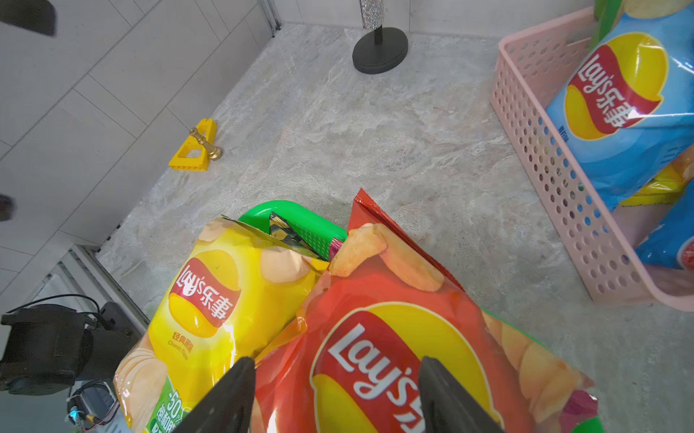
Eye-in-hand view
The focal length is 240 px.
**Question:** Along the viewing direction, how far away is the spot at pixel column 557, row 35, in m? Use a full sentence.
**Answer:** The spot at pixel column 557, row 35 appears at a camera distance of 0.323 m.

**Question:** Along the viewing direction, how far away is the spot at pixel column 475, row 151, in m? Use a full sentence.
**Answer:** The spot at pixel column 475, row 151 appears at a camera distance of 0.370 m.

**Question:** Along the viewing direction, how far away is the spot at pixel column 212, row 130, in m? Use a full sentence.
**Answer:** The spot at pixel column 212, row 130 appears at a camera distance of 0.565 m.

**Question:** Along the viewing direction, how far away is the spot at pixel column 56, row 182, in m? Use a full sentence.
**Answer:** The spot at pixel column 56, row 182 appears at a camera distance of 0.485 m.

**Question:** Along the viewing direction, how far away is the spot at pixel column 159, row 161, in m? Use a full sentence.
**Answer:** The spot at pixel column 159, row 161 appears at a camera distance of 0.609 m.

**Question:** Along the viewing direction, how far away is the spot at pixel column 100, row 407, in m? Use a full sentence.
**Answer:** The spot at pixel column 100, row 407 appears at a camera distance of 0.346 m.

